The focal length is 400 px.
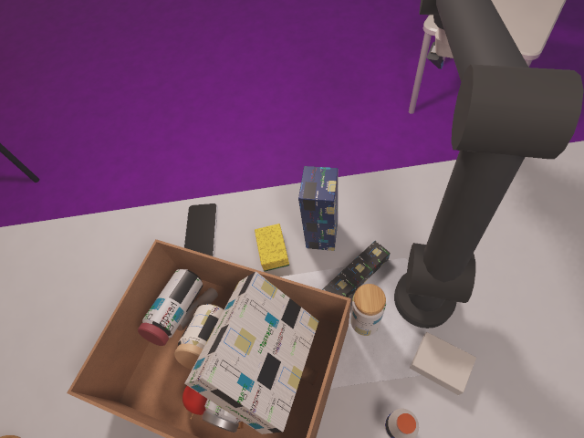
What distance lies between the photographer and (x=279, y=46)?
2.301 meters

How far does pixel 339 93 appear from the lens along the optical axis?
2.062 metres

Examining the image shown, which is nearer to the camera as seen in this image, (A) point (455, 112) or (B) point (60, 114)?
(A) point (455, 112)

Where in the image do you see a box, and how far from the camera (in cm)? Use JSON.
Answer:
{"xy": [443, 363], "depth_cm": 74.6}

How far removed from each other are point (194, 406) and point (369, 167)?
1.331 meters

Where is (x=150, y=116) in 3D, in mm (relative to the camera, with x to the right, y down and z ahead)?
(-756, -547, 2117)

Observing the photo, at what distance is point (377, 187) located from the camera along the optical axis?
100.7 cm

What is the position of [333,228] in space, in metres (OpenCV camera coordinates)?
(0.087, 0.020, 0.836)

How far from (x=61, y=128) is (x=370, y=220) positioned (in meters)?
1.917

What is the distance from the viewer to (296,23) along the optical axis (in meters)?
2.399

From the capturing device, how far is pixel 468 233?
558mm

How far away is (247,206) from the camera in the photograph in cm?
101.7

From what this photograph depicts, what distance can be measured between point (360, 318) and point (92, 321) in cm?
60.5

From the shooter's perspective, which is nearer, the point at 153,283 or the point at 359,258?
the point at 153,283

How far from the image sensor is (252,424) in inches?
24.41

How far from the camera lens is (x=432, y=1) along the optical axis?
670mm

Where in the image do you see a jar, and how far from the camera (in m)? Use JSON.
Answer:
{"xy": [368, 308], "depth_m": 0.698}

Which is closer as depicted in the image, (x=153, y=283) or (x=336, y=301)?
(x=336, y=301)

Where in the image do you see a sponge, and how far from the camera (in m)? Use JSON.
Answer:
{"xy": [271, 247], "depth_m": 0.906}

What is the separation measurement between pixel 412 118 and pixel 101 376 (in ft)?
5.604
